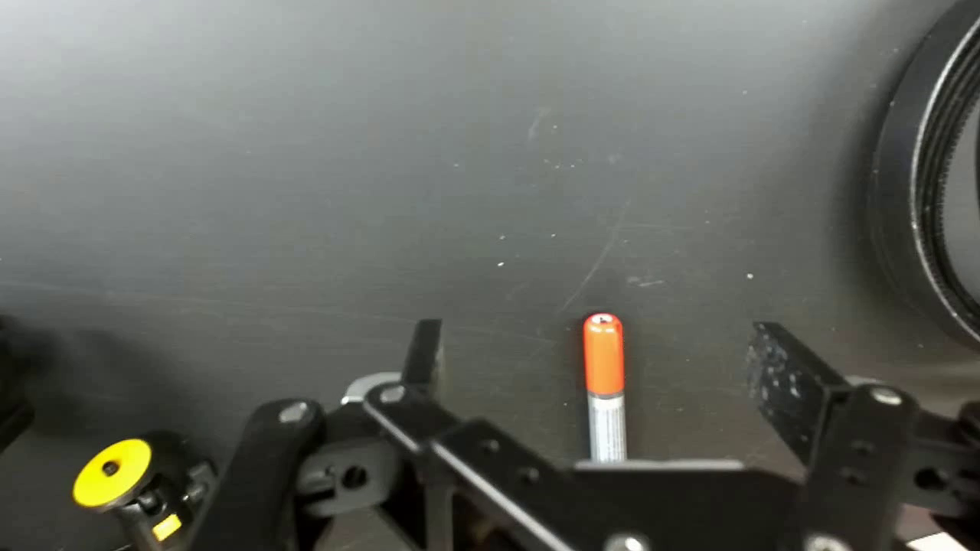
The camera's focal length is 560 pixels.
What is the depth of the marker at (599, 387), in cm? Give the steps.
Actual span ≈ 1.8 cm
Endpoints: (585, 388), (624, 387)
Span in the image = √((624 - 585)² + (388 - 387)²) = 39 px
Distance from the camera = focal length × actual span / span in the image = 560 × 1.8 / 39 = 25.8 cm
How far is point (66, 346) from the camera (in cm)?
28.1
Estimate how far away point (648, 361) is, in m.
0.29
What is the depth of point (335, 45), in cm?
23.9
